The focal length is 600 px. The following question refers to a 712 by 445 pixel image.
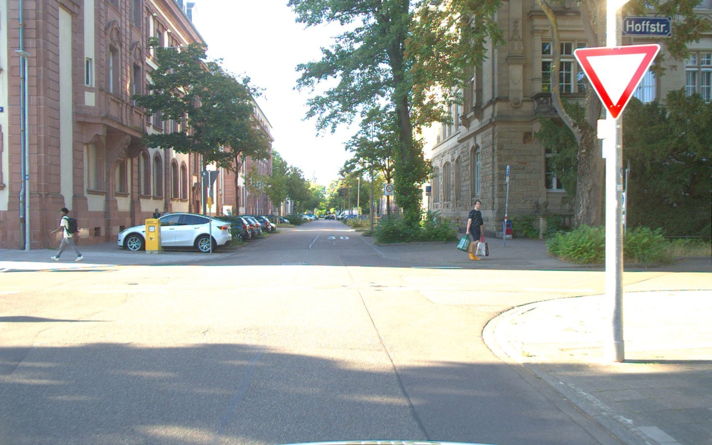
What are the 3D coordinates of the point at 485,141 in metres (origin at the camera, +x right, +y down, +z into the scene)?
(6.90, -4.13, 33.46)

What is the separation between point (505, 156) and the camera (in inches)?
1243

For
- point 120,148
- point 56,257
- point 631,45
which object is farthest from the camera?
point 120,148

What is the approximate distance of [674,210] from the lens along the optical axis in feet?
78.6

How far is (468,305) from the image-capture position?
10503 mm

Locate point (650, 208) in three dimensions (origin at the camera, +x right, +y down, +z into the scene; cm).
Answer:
(1177, -40, 2443)

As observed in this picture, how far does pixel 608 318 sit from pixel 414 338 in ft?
11.4

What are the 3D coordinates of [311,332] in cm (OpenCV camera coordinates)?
(-65, 140, 772)

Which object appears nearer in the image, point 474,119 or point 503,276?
point 503,276

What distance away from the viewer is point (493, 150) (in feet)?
105

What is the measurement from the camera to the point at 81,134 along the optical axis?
2681 cm

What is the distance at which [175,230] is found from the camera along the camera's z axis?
25172 millimetres

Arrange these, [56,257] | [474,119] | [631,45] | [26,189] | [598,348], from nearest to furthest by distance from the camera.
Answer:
[631,45] < [598,348] < [56,257] < [26,189] < [474,119]

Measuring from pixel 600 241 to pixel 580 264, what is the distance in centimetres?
110

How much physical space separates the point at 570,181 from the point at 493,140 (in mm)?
7409

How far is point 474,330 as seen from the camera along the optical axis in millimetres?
8201

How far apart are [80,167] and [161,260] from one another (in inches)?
356

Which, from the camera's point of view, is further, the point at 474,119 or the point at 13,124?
the point at 474,119

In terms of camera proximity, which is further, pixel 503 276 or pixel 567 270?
pixel 567 270

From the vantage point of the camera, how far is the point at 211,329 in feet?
26.3

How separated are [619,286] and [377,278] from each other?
5453 mm

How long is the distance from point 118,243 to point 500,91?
68.7 ft

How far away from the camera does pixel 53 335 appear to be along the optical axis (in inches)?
308
